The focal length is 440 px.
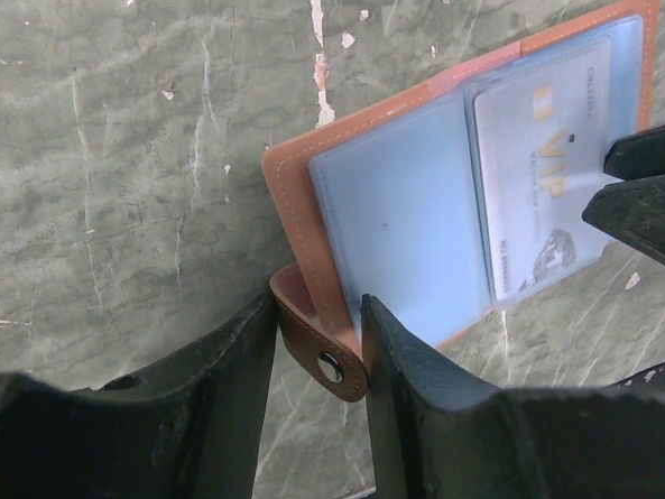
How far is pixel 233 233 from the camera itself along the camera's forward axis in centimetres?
13.9

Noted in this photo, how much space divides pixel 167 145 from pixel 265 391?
0.075 metres

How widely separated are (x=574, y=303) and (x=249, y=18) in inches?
7.81

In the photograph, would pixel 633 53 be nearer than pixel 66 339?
No

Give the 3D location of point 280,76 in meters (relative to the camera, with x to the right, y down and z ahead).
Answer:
(-0.015, -0.050, 0.127)

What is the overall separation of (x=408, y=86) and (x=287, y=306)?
3.18 inches

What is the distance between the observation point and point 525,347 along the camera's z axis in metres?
0.217

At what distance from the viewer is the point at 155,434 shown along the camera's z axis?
0.164 ft

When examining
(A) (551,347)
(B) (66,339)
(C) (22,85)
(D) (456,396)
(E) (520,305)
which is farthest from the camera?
(A) (551,347)

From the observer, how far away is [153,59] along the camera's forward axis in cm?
11.4

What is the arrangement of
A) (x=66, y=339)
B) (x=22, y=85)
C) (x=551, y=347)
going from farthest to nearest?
(x=551, y=347) > (x=66, y=339) > (x=22, y=85)

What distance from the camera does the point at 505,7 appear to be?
14.6 centimetres

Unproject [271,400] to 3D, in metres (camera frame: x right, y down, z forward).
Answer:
(-0.023, 0.058, 0.169)

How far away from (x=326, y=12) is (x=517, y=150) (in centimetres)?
8.1

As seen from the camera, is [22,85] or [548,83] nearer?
[22,85]

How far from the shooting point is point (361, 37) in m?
0.132

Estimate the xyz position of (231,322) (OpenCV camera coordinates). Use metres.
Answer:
(-0.026, 0.019, 0.113)

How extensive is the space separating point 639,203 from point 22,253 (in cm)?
17.9

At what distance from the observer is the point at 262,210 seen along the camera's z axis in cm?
14.0

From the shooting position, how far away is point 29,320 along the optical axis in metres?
0.125

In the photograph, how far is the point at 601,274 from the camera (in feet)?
0.720

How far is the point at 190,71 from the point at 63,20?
0.098ft

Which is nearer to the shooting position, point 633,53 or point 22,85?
point 22,85
